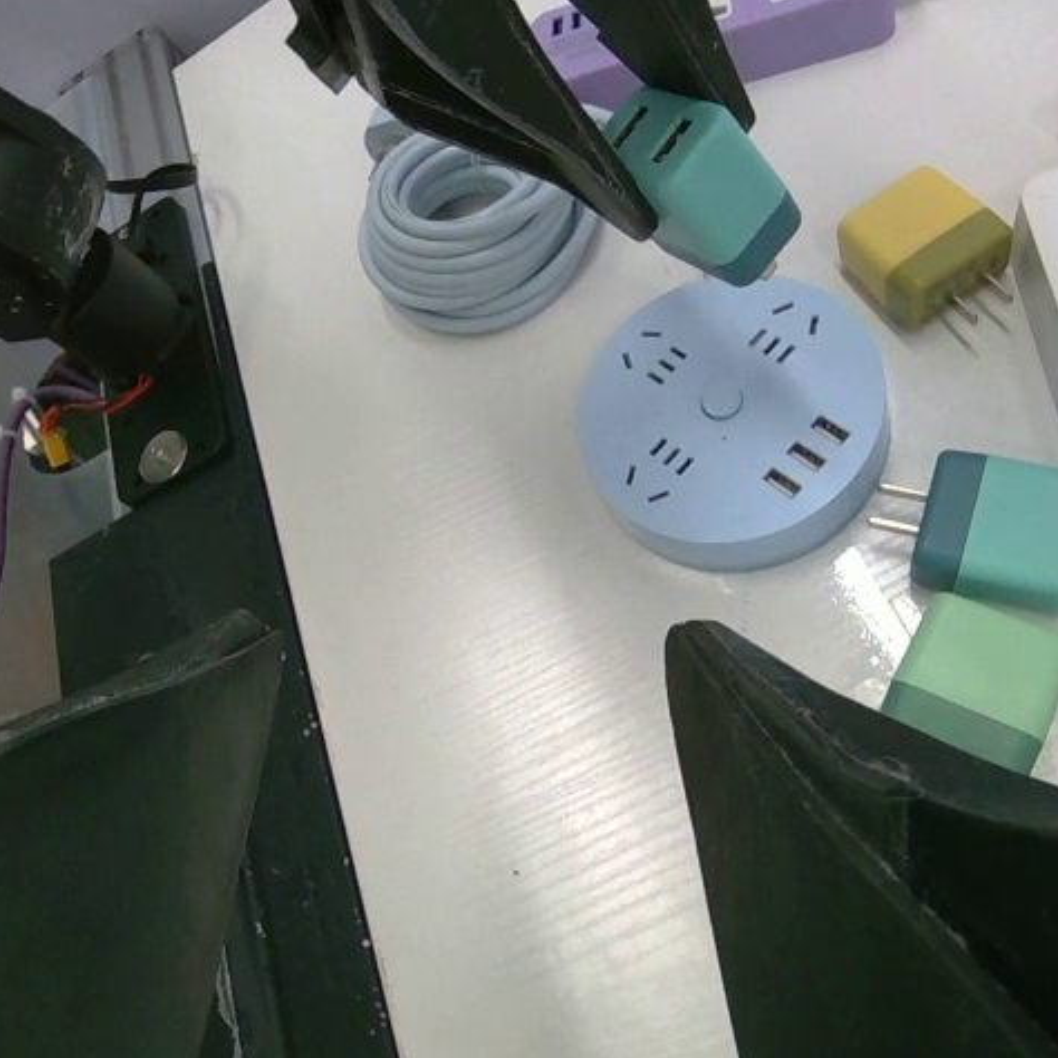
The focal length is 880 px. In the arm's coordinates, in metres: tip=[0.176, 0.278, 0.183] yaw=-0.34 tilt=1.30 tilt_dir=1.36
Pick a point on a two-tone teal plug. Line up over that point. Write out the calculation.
Two-tone teal plug: at (1003, 534)
Where the gripper would land: (684, 765)
Gap right in the image ≈ 0.106 m
Gap up in the image ≈ 0.059 m
Image right, in the arm's axes = (cos(yaw), sin(yaw)) = (cos(-0.34), sin(-0.34)) = (0.943, -0.333)
Image up, in the arm's axes = (-sin(yaw), cos(yaw)) = (0.333, 0.943)
Move = gap right × image right + gap up × image up = 0.106 × (0.943, -0.333) + 0.059 × (0.333, 0.943) = (0.120, 0.020) m
Target = tip + move = (0.176, 0.278) + (0.120, 0.020) = (0.296, 0.298) m
Distance to move = √(0.120² + 0.020²) = 0.122 m
Lined up to begin with (within 0.02 m)? 0.122 ≥ 0.02, so no
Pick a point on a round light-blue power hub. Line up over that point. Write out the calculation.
Round light-blue power hub: at (735, 411)
Where the gripper would land: (684, 765)
Gap right in the image ≈ 0.034 m
Gap up in the image ≈ 0.115 m
Image right, in the arm's axes = (cos(yaw), sin(yaw)) = (cos(-0.34), sin(-0.34)) = (0.943, -0.333)
Image up, in the arm's axes = (-sin(yaw), cos(yaw)) = (0.333, 0.943)
Move = gap right × image right + gap up × image up = 0.034 × (0.943, -0.333) + 0.115 × (0.333, 0.943) = (0.070, 0.097) m
Target = tip + move = (0.176, 0.278) + (0.070, 0.097) = (0.246, 0.375) m
Distance to move = √(0.070² + 0.097²) = 0.120 m
Lined up to begin with (within 0.02 m)? 0.120 ≥ 0.02, so no
